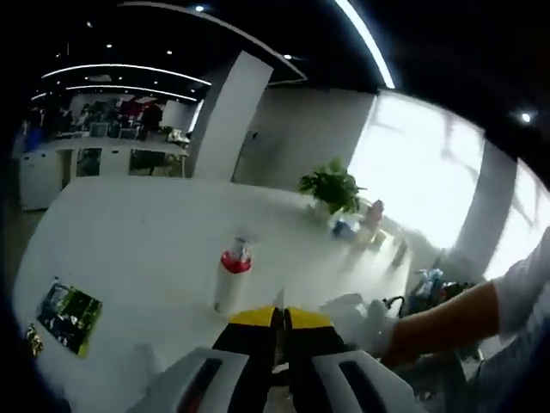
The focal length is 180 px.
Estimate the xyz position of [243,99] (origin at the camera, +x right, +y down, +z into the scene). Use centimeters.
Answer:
(-59.3, -188.5, 222.6)

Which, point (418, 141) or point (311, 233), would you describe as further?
point (418, 141)

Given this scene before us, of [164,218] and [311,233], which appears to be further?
[311,233]

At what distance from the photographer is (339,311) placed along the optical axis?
147mm

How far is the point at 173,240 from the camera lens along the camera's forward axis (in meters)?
0.419

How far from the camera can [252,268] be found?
1.458ft

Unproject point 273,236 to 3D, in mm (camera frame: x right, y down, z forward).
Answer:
(-34, 43, 663)

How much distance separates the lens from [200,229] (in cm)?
52.3

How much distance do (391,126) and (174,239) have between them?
256.9 centimetres

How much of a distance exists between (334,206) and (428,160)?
171.7cm

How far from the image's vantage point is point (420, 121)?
1525 millimetres

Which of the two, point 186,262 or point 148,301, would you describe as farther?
point 186,262

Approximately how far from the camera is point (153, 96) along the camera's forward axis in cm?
325.4

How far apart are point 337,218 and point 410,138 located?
1.755m

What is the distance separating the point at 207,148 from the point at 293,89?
6.194ft

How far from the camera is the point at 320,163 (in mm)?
2467

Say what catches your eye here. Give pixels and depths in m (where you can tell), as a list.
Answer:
- table (129, 233): 0.353 m
- bottle (230, 280): 0.241 m
- plant (331, 185): 0.975 m
- leaflet (69, 307)

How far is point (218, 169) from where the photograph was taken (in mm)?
2639
